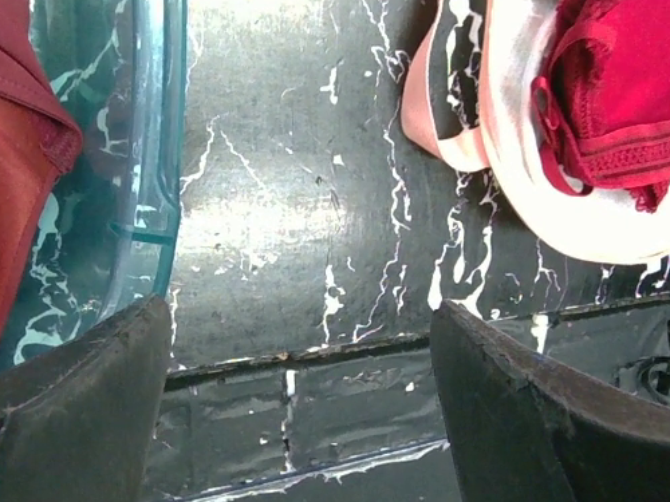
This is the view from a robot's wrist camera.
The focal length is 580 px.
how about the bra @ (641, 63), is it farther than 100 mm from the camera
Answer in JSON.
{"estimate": true}
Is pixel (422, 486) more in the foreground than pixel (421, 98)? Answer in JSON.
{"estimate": false}
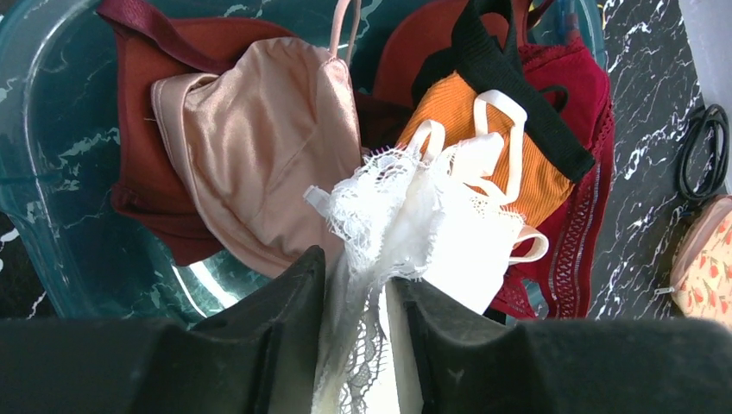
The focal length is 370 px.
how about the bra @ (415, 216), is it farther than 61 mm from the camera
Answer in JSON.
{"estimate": true}
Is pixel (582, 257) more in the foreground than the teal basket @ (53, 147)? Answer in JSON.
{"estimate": false}
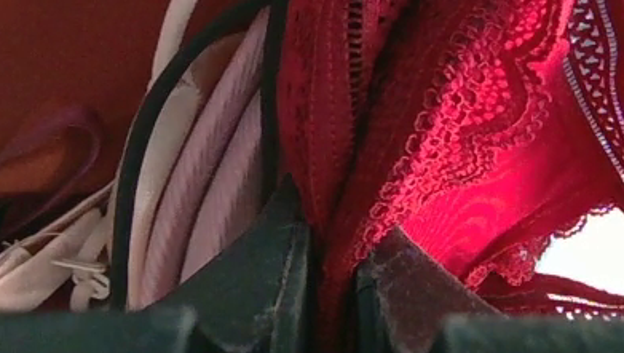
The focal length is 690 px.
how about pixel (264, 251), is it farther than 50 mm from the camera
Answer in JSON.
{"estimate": true}
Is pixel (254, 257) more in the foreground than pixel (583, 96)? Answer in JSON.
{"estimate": true}
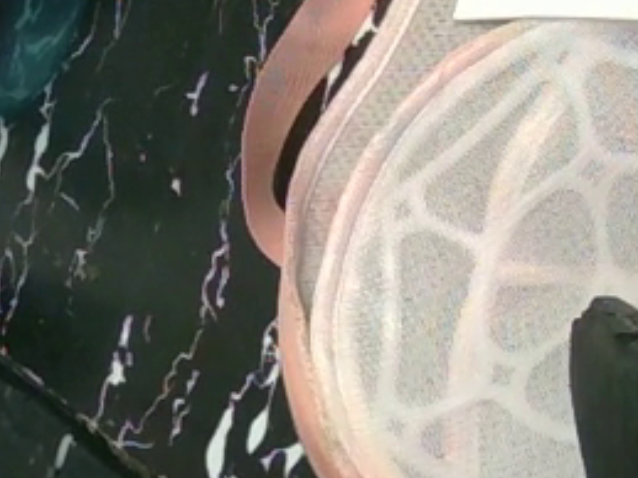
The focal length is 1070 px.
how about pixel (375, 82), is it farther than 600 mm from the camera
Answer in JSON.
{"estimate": false}
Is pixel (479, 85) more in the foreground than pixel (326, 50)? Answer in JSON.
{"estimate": true}
